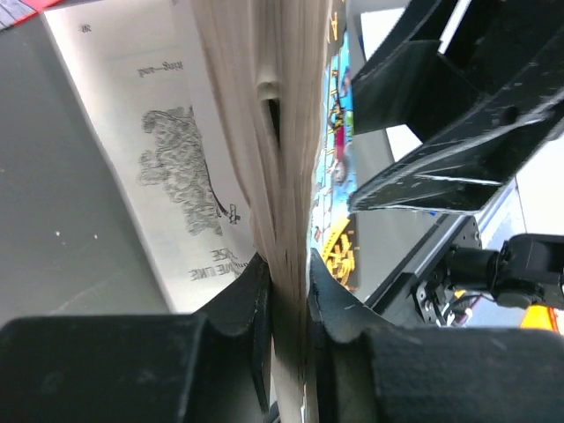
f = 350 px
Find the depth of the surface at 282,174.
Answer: About 10.6 cm.
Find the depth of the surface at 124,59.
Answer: About 23.2 cm.
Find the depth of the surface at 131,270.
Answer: About 23.7 cm.
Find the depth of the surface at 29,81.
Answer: About 20.0 cm.
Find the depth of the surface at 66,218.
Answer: About 21.2 cm.
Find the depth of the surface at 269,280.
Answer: About 10.9 cm.
